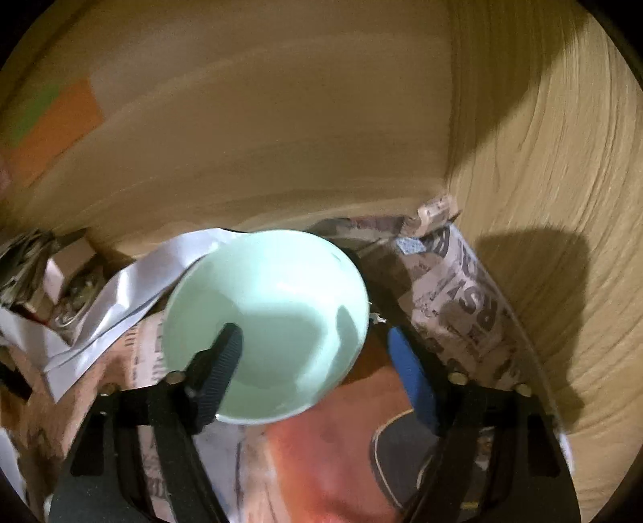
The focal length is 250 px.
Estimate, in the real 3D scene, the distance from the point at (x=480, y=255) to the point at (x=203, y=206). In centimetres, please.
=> 26.8cm.
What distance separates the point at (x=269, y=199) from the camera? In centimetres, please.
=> 22.7cm.
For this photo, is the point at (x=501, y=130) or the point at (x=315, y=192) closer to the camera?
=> The point at (x=501, y=130).
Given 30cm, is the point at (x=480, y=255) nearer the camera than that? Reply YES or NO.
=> YES.
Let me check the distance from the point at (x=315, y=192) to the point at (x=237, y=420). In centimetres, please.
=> 19.6cm.
